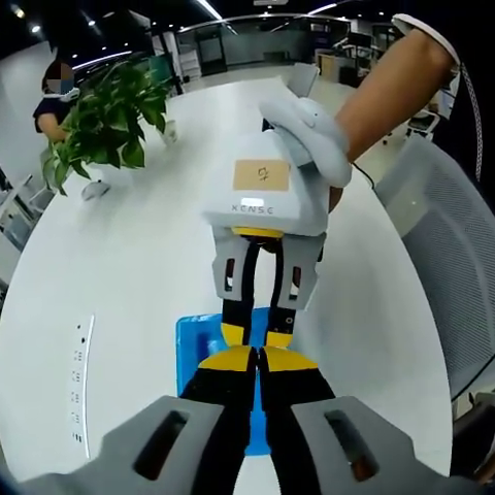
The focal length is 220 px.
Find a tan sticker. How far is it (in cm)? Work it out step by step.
Pixel: (255, 174)
Endpoints: (234, 175), (288, 175)
Span in pixels = 288 - 234 = 54 px
Actual span ~ 2.5 cm
Distance = focal length * actual span / span in pixels = 220 * 2.5 / 54 = 10.2 cm
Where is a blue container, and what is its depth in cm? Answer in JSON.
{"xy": [200, 339], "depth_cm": 27.1}
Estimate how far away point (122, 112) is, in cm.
32.5
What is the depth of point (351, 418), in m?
0.044
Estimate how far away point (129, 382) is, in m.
0.239
